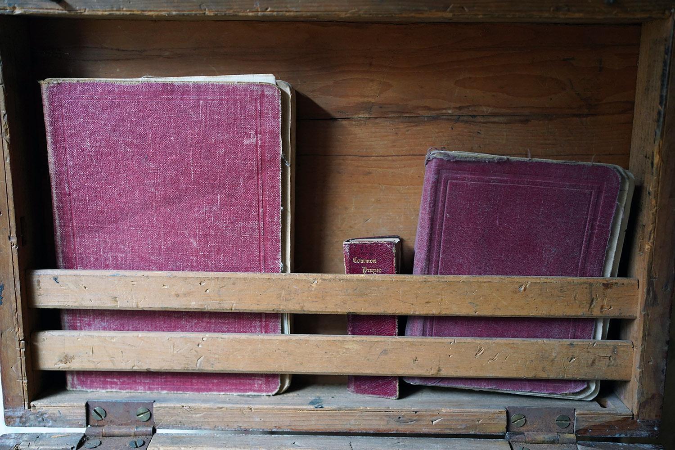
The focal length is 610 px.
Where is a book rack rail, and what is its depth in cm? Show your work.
Location: (333, 345)
Endpoints: (31, 340), (631, 355)
Size in pixels = √((631 − 31)² + (355 − 340)²) = 600 px
Real size ≈ 38.9 cm
Depth = focal length × real size / size in pixels = 610 × 38.9 / 600 = 39.5 cm
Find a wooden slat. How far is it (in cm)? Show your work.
Location: (334, 293)
Endpoints: (32, 289), (632, 298)
Size in pixels = √((632 − 32)² + (298 − 289)²) = 600 px
Real size ≈ 38.4 cm
Depth = focal length × real size / size in pixels = 610 × 38.4 / 600 = 39.0 cm
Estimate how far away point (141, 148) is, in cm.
39.0
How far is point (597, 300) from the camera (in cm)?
39.0
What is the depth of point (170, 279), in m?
0.391
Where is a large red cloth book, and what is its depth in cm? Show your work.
Location: (171, 200)
Endpoints: (158, 78), (190, 391)
Size in pixels = √((190 − 158)² + (391 − 78)²) = 315 px
Real size ≈ 20.2 cm
Depth = focal length × real size / size in pixels = 610 × 20.2 / 315 = 39.1 cm
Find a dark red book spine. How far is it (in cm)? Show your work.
Location: (369, 324)
Endpoints: (372, 237), (375, 395)
Size in pixels = √((375 − 372)² + (395 − 237)²) = 158 px
Real size ≈ 10.2 cm
Depth = focal length × real size / size in pixels = 610 × 10.2 / 158 = 39.4 cm
